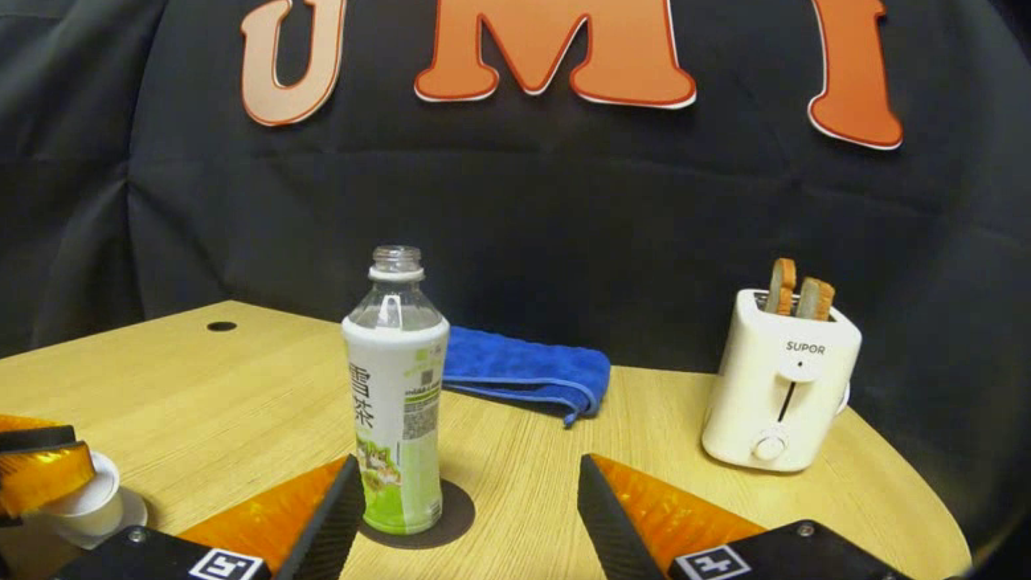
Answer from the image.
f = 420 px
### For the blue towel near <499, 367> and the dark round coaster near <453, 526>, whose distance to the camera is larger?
The blue towel.

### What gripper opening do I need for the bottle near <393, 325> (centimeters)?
It measures about 4.7 cm.

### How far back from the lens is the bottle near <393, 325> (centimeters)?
The bottle near <393, 325> sits about 20.1 cm away.

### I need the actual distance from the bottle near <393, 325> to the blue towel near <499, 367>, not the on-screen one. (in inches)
Around 12.8 in.

